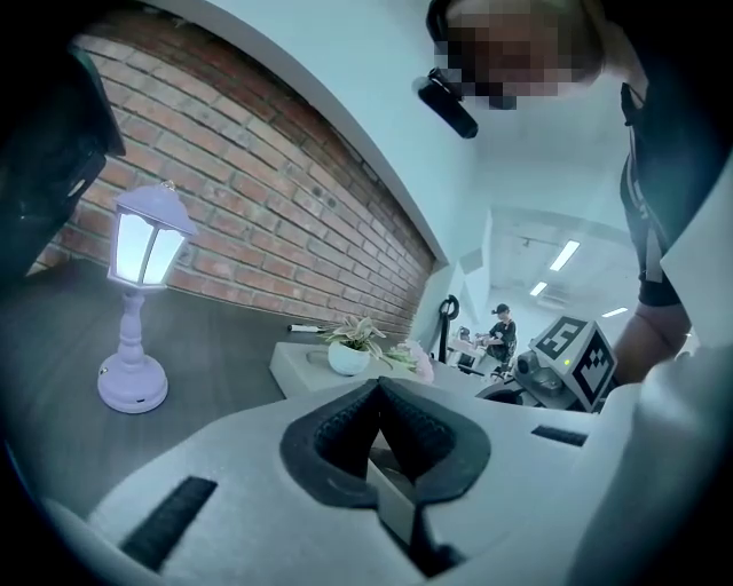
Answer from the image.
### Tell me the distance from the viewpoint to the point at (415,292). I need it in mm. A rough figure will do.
1285

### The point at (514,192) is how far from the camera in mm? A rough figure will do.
1220

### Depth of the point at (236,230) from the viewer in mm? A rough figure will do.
395

